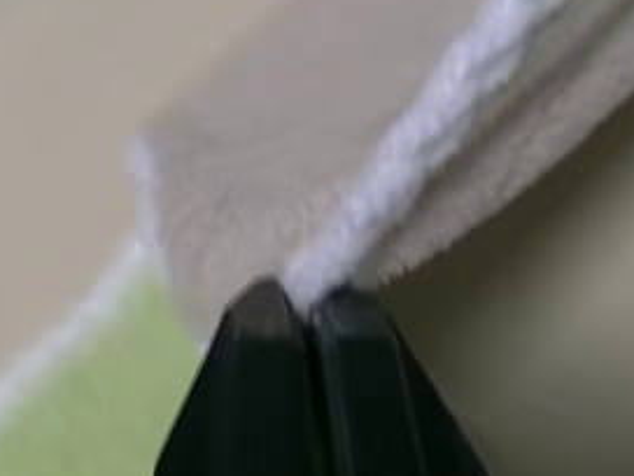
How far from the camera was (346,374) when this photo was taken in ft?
0.321

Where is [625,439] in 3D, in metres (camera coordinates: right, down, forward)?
(0.061, 0.041, 0.193)

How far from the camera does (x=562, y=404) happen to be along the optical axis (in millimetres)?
203

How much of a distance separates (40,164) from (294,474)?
27.9 centimetres

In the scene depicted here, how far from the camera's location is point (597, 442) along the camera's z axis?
19.6 cm

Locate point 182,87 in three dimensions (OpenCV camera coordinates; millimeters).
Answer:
(-46, -51, 311)

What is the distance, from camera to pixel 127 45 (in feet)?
1.109

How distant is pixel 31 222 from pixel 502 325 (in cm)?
18.6

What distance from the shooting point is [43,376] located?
0.223 metres

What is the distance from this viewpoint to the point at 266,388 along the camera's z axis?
0.312ft

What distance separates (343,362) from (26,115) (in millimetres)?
290

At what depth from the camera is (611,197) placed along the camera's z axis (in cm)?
21.4

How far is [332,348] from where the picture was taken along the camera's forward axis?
0.103 m

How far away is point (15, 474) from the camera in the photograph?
0.709 ft

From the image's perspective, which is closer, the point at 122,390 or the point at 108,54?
the point at 122,390

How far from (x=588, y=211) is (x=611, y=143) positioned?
1.7cm

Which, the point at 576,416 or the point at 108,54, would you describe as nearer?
the point at 576,416

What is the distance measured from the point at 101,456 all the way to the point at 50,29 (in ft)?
0.745

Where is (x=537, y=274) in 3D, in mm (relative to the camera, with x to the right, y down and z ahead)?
(49, 8, 216)
